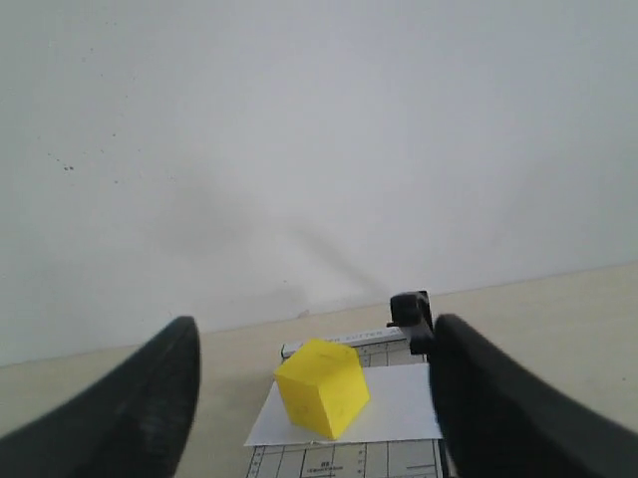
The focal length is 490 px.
- How broad is the cube?
A) 5 centimetres
B) 19 centimetres
C) 3 centimetres
D) 10 centimetres
- D)
- Tell me how far it is between the cube located at (322,385) and the paper located at (397,413).
A) 8 centimetres
B) 4 centimetres
C) 2 centimetres
- A)
- Estimate the distance from the camera to the cube.
A) 45 centimetres
B) 156 centimetres
C) 68 centimetres
D) 103 centimetres
- A)
